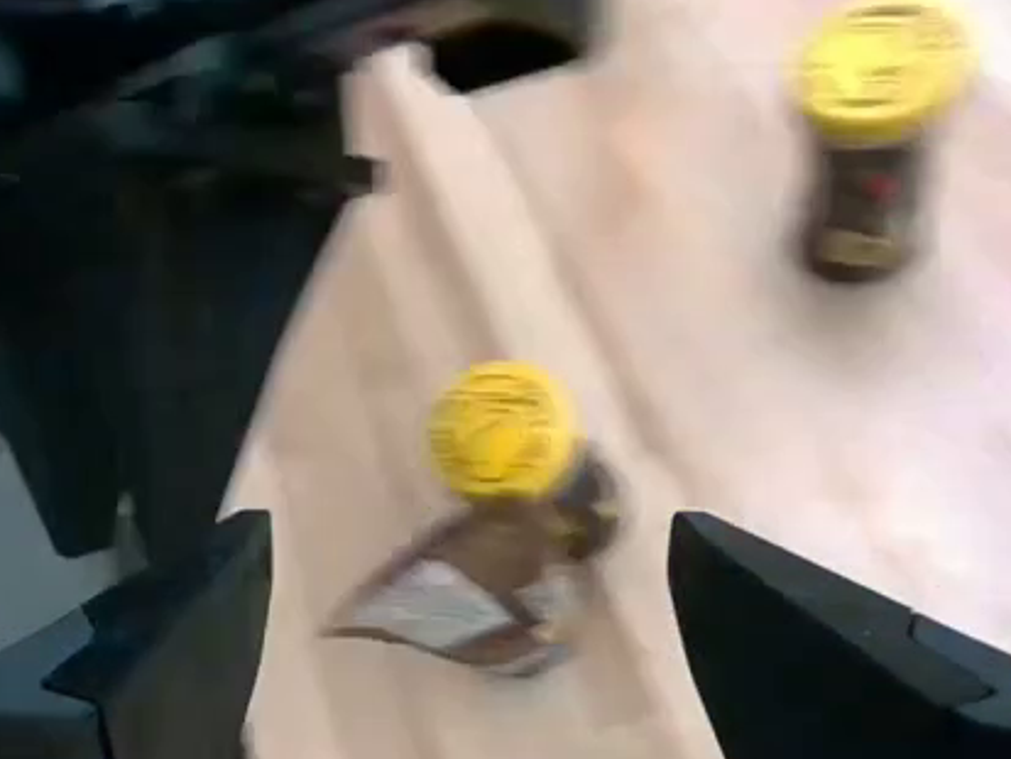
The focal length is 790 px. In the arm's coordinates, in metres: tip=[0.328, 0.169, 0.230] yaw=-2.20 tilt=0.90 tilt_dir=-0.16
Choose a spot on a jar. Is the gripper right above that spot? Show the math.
Jar: pixel (884, 67)
Spot straight below the gripper: (733, 670)
Error right in the image ≈ 0.086 m
Error up in the image ≈ 0.165 m
Image right, in the arm's axes = (cos(yaw), sin(yaw)) = (cos(-2.20), sin(-2.20)) = (-0.589, -0.808)
Image up, in the arm's axes = (-sin(yaw), cos(yaw)) = (0.808, -0.589)
Move = error right * image right + error up * image up = 0.086 * (-0.589, -0.808) + 0.165 * (0.808, -0.589) = (0.083, -0.167) m
New position = tip + move = (0.328, 0.169) + (0.083, -0.167) = (0.411, 0.002) m
Distance to move = sqrt(0.083^2 + (-0.167)^2) = 0.186 m
Lined up (within 0.02 m)? 0.186 >= 0.02, so no
